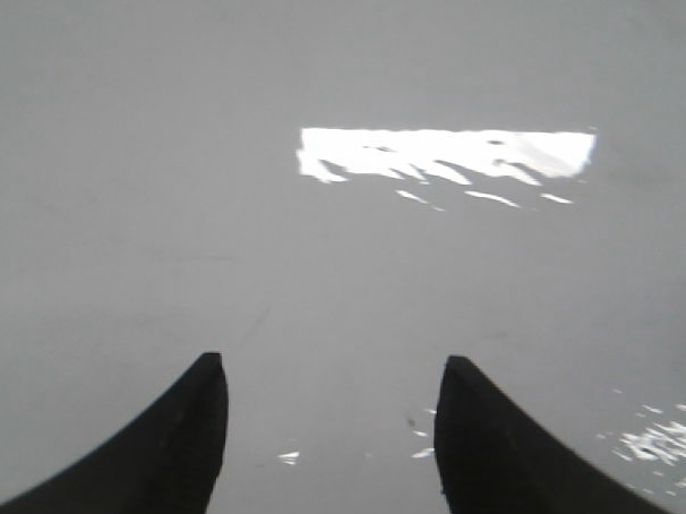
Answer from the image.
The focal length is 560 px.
What's the extra depth of the spot at pixel (333,163) beyond the spot at pixel (583,464)?
A: 0.079 meters
B: 0.131 meters
=> B: 0.131 meters
Range to the spot at pixel (306,219)?
A: 0.206 meters
B: 0.427 meters
C: 0.048 meters
D: 0.099 meters
=> A: 0.206 meters
distance the spot at pixel (393,187) and the spot at pixel (306,219)
A: 0.017 meters
B: 0.008 meters
C: 0.074 meters
D: 0.035 meters
=> D: 0.035 meters
Please report the distance between the lens and the spot at pixel (670,140).
A: 0.425 meters
B: 0.123 meters
C: 0.229 meters
=> C: 0.229 meters
Would you say the spot at pixel (393,187) sits under 0.5 meters away from the camera?
A: Yes
B: No
=> A: Yes
Please tell me the depth of the spot at pixel (166,160) as seen from the camera.
A: 0.324 meters
B: 0.203 meters
C: 0.127 meters
=> B: 0.203 meters
What's the depth of the spot at pixel (370,274) in this frame?
A: 0.205 meters
B: 0.126 meters
=> A: 0.205 meters
